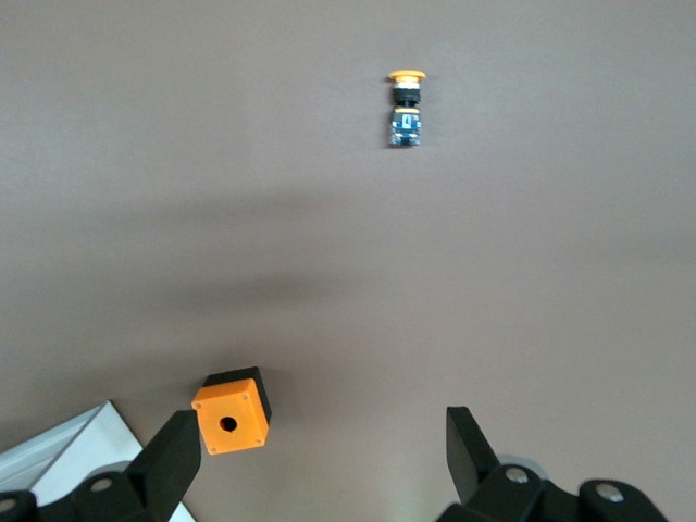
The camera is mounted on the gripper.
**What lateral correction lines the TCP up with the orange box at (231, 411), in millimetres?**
131 to the left

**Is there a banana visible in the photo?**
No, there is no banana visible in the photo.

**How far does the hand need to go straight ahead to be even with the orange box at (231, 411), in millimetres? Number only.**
331

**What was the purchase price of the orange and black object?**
The photo cannot show its price.

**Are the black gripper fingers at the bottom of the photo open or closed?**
The gripper fingers are open, with a wide gap between them.

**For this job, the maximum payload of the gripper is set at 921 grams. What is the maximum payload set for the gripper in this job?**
The maximum payload is set at 921 grams.

